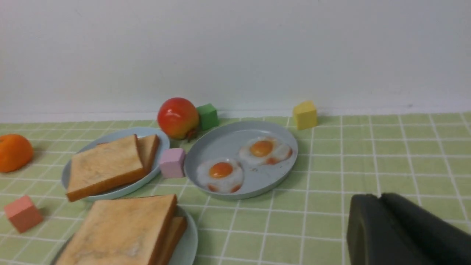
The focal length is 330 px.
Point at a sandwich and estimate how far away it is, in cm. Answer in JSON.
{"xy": [121, 229], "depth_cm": 41.4}
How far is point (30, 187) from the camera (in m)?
0.59
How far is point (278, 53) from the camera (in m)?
0.59
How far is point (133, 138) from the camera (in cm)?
59.9
